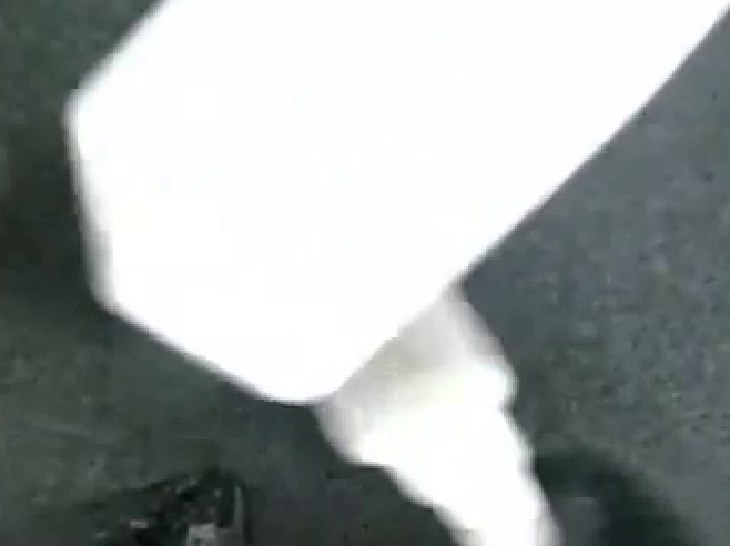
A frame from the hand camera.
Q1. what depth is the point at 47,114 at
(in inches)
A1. about 3.7 inches

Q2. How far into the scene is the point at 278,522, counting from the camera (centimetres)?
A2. about 12.2 centimetres

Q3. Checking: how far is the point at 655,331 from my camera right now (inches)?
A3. about 4.6 inches

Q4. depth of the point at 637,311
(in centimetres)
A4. about 11.5 centimetres

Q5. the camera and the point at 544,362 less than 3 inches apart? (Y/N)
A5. N

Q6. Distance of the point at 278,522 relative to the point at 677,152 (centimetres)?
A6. about 6.2 centimetres

